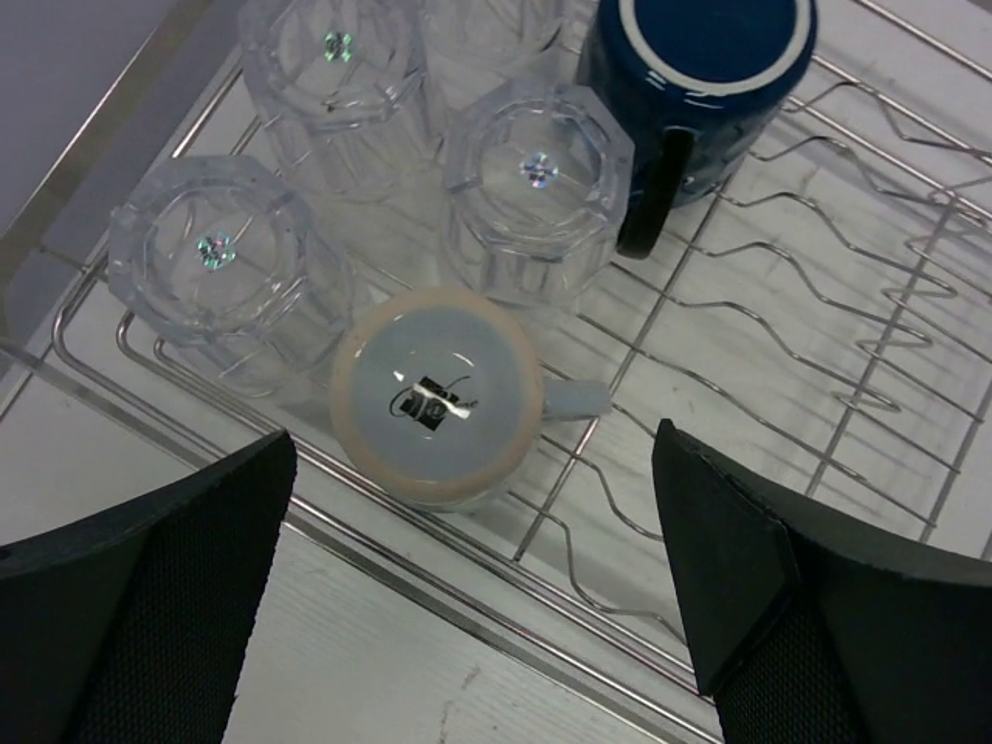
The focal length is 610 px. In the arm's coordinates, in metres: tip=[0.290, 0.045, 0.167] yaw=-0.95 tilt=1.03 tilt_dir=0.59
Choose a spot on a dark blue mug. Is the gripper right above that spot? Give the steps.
Dark blue mug: at (693, 76)
Going straight down, the gripper lands at: (469, 479)
Offset right in the image ≈ 0.078 m
Offset up in the image ≈ 0.143 m
Image right, in the arm's axes = (cos(yaw), sin(yaw)) = (cos(-0.95), sin(-0.95)) = (0.582, -0.813)
Image up, in the arm's axes = (-sin(yaw), cos(yaw)) = (0.813, 0.582)
Move = offset right · image right + offset up · image up = 0.078 · (0.582, -0.813) + 0.143 · (0.813, 0.582) = (0.162, 0.020) m
Goal = tip + move = (0.290, 0.045) + (0.162, 0.020) = (0.452, 0.065) m
Distance to move = √(0.162² + 0.020²) = 0.163 m
Lined up (within 0.02 m)? 0.163 ≥ 0.02, so no
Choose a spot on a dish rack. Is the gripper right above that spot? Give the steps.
Dish rack: at (803, 313)
Going straight down, the gripper lands at: (469, 479)
Offset right in the image ≈ 0.181 m
Offset up in the image ≈ 0.092 m
Image right, in the arm's axes = (cos(yaw), sin(yaw)) = (cos(-0.95), sin(-0.95)) = (0.582, -0.813)
Image up, in the arm's axes = (-sin(yaw), cos(yaw)) = (0.813, 0.582)
Move = offset right · image right + offset up · image up = 0.181 · (0.582, -0.813) + 0.092 · (0.813, 0.582) = (0.180, -0.094) m
Goal = tip + move = (0.290, 0.045) + (0.180, -0.094) = (0.470, -0.049) m
Distance to move = √(0.180² + (-0.094)²) = 0.203 m
Lined up (within 0.02 m)? 0.203 ≥ 0.02, so no
